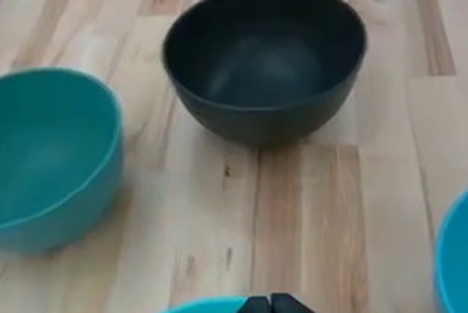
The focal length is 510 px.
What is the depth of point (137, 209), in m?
0.393
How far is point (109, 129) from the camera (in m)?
0.375
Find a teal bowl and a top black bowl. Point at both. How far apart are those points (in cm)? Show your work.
Teal bowl: pixel (16, 159), depth ≈ 40.7 cm
Top black bowl: pixel (267, 43), depth ≈ 43.1 cm
Offset in the image plane ≈ 22.8 cm
Depth offset = 43.1 - 40.7 = 2.4 cm
Straight-line distance = √(offset in the image plane² + depth offset²) = √(22.8² + 2.4²) = 22.9 cm
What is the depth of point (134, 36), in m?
0.523
